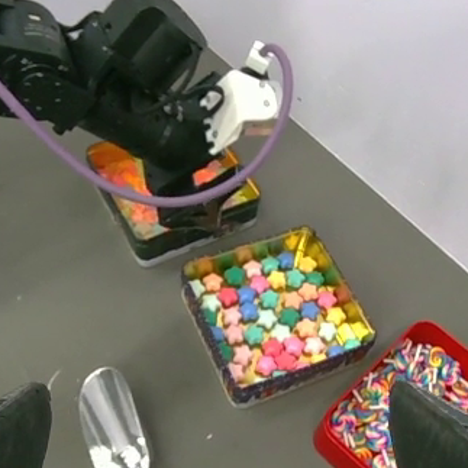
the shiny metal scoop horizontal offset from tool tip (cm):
left by 10.5
